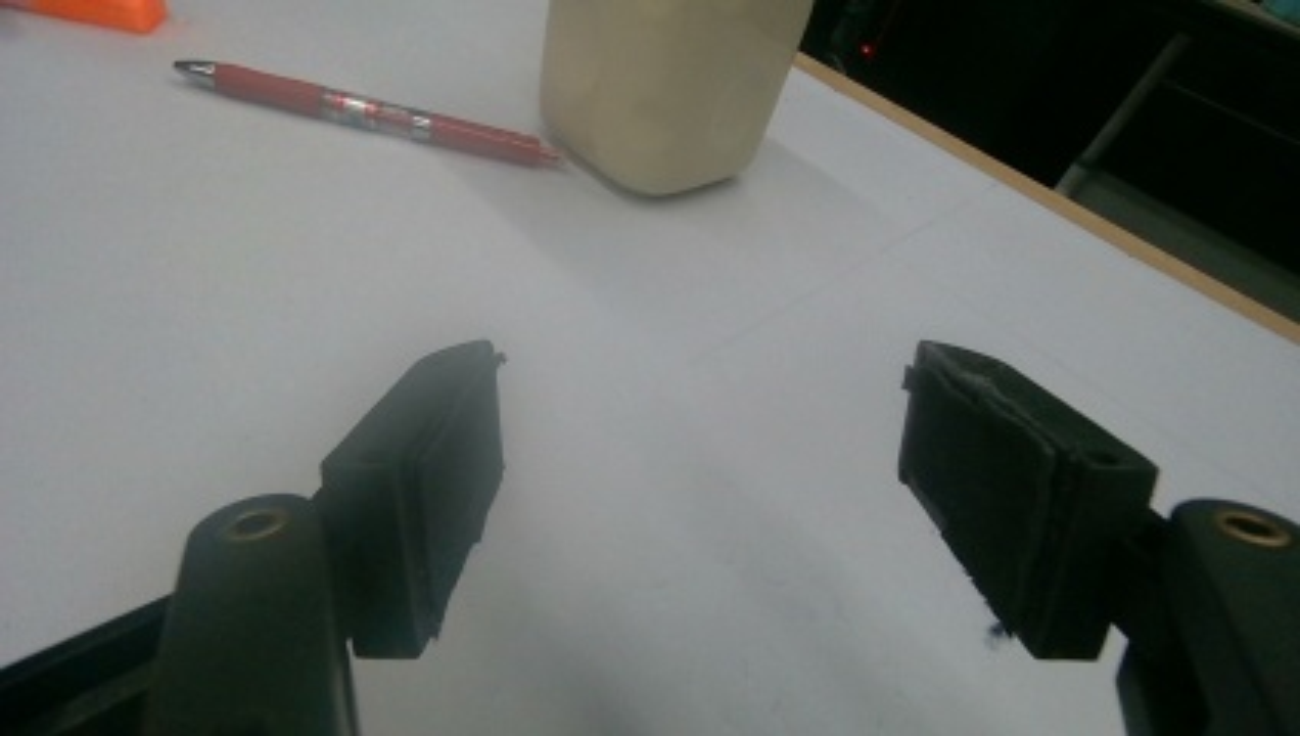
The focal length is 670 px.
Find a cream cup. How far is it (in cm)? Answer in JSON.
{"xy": [669, 84], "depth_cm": 23.4}
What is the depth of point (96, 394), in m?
0.15
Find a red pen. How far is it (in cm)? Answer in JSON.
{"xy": [369, 111], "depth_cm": 25.8}
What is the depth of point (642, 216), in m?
0.27
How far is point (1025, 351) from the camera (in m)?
0.27
